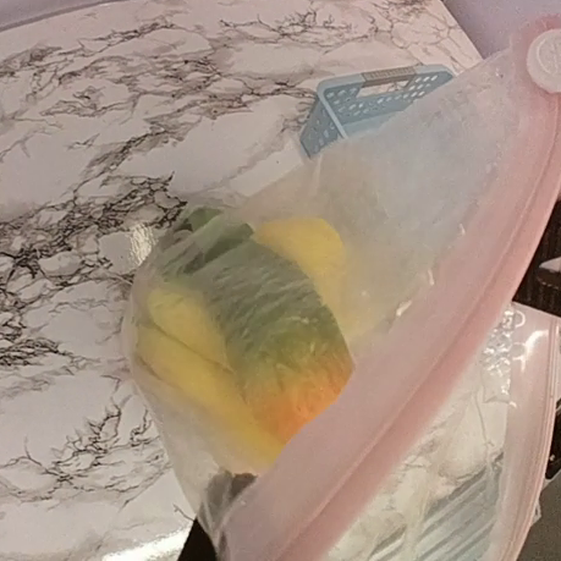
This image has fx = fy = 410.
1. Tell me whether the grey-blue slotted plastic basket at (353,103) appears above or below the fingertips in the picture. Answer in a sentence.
The grey-blue slotted plastic basket at (353,103) appears above the fingertips in the picture.
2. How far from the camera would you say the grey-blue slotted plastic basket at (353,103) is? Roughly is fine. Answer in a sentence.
The grey-blue slotted plastic basket at (353,103) lies at roughly 41 centimetres from the camera.
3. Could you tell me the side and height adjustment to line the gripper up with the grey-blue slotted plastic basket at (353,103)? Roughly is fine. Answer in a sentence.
In the plane perpendicular to the gripper's axis, the tool must move to align with the grey-blue slotted plastic basket at (353,103) by 13 centimetres to the right and 9 centimetres up.
